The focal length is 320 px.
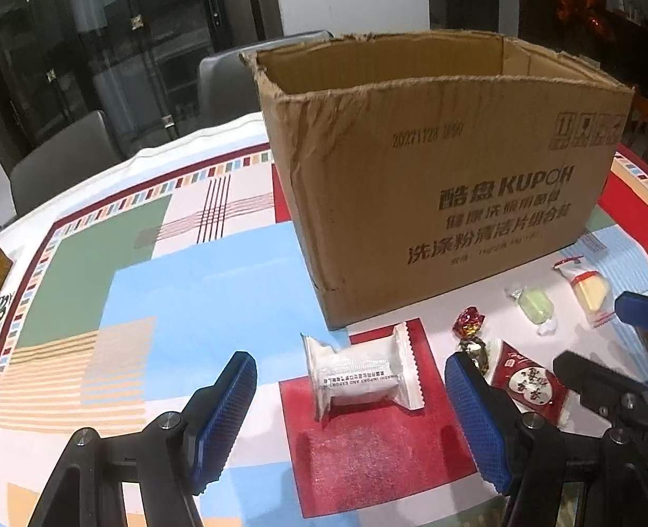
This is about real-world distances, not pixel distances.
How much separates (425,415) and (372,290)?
0.078 meters

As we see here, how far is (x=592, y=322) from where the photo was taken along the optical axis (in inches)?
6.67

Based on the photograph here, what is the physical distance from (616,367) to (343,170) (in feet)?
0.713

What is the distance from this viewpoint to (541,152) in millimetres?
134

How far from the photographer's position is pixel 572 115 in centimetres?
11.9

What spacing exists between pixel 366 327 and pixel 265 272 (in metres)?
0.096

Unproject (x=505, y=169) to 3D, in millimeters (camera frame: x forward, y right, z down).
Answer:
(139, 90, -48)

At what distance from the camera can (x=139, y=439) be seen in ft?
0.218

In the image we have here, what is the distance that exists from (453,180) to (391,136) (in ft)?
0.135

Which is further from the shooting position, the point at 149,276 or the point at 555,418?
the point at 149,276

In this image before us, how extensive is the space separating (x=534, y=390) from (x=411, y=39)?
261 millimetres

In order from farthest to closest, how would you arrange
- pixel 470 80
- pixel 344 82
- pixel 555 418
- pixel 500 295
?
1. pixel 344 82
2. pixel 500 295
3. pixel 555 418
4. pixel 470 80

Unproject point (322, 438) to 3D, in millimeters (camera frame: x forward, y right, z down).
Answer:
(160, -2, 96)

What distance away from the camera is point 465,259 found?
18.6 cm

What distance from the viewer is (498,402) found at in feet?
0.255

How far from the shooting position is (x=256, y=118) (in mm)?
505

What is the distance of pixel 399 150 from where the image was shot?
120 millimetres

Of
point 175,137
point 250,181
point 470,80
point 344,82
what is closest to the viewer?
point 470,80

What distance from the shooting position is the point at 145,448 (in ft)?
0.208

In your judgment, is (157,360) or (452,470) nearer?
(452,470)

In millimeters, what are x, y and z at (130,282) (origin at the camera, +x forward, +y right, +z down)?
(275, -190, 17)

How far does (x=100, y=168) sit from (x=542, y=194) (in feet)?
2.581
